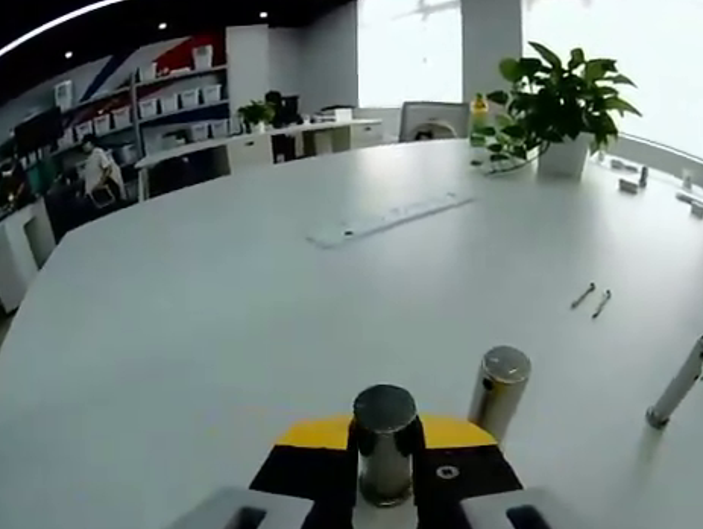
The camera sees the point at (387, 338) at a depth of 21.7 centimetres.
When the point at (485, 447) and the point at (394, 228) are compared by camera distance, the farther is the point at (394, 228).
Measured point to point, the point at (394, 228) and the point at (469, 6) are 306.3 centimetres apart.
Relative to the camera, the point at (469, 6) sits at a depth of 210.2 centimetres.
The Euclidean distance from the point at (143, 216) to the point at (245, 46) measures 526.0 centimetres.
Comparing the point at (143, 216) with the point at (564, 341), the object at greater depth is the point at (143, 216).
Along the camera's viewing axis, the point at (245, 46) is 423.4 centimetres out.
